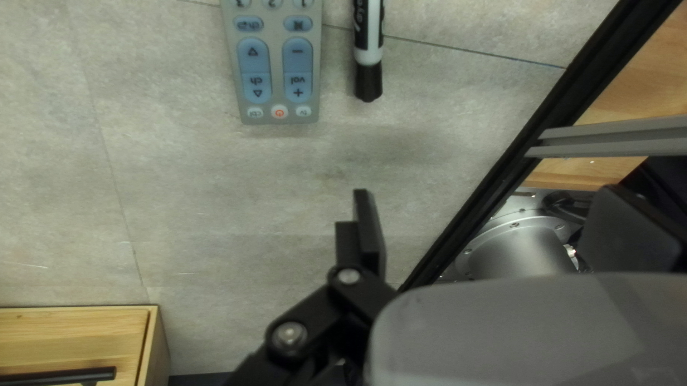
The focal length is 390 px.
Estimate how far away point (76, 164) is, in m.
0.27
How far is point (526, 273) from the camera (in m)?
0.36
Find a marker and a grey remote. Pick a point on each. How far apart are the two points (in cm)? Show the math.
Marker: pixel (369, 58), depth ~ 21.3 cm
Grey remote: pixel (276, 78), depth ~ 20.9 cm
Gap in the image plane ~ 5.2 cm
Depth gap = 21.3 - 20.9 = 0.4 cm
Straight-line distance = sqrt(gap in the image plane**2 + depth gap**2) = sqrt(5.2**2 + 0.4**2) = 5.2 cm
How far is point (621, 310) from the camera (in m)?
0.07
